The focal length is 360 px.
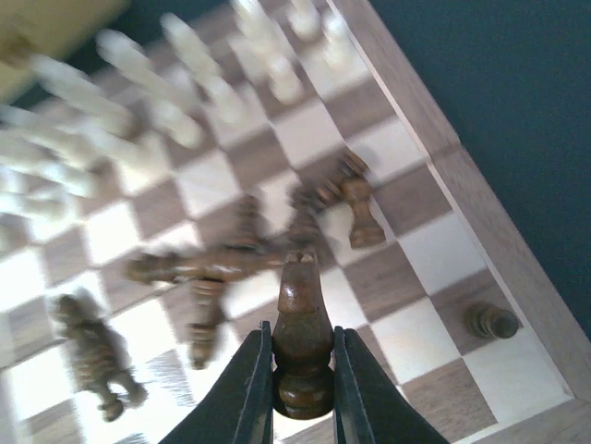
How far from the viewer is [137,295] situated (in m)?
0.191

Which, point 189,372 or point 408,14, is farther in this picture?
point 408,14

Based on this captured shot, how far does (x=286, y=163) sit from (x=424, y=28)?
0.128 metres

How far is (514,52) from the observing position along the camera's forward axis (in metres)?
0.212

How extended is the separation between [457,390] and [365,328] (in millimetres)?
47

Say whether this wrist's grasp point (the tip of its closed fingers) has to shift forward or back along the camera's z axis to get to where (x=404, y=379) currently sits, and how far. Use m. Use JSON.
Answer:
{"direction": "forward", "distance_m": 0.068}

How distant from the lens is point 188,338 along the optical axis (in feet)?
0.598

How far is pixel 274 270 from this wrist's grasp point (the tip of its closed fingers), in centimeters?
8.8

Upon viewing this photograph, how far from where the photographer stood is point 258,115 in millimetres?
202

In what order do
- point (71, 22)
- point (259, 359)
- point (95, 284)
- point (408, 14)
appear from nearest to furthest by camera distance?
point (259, 359) < point (95, 284) < point (408, 14) < point (71, 22)

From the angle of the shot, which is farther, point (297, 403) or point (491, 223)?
point (491, 223)

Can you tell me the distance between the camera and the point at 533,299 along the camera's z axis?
0.528 ft

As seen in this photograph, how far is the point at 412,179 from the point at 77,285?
18.8 centimetres

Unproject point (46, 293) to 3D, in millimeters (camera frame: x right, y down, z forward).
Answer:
(-137, 39, 200)

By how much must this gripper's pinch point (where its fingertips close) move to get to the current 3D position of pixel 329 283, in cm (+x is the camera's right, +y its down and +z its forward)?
(1.5, -0.4, 8.1)

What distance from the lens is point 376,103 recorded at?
7.57 inches

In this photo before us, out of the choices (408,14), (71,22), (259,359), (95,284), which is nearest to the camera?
(259,359)

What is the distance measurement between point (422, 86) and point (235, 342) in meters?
0.163

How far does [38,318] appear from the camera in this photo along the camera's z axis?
0.648 ft

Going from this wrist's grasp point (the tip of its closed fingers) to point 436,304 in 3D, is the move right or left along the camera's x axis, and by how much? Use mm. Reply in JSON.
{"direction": "right", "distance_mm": 64}

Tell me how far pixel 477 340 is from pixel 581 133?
0.431ft

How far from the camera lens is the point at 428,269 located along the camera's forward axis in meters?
0.171

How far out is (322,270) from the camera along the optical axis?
0.178m

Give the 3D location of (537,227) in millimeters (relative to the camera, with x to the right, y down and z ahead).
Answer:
(131, 2, 190)

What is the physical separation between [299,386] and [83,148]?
0.656ft

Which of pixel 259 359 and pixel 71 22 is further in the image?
pixel 71 22

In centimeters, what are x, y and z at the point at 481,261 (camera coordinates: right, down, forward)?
(8.9, 1.8, 16.8)
